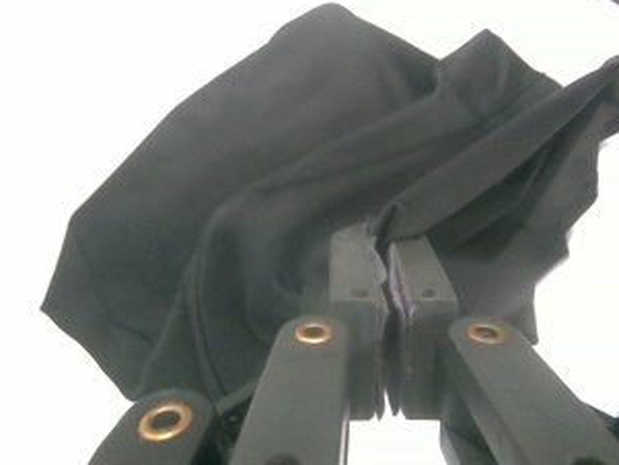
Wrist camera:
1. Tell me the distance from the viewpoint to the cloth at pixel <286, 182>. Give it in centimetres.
Roughly 19.6 centimetres
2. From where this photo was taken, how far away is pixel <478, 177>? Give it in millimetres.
Roughly 189 millimetres
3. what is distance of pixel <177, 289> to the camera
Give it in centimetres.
Roughly 18.1 centimetres
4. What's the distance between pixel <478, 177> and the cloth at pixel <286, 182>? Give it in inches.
Roughly 3.3 inches
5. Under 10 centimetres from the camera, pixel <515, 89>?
Nope
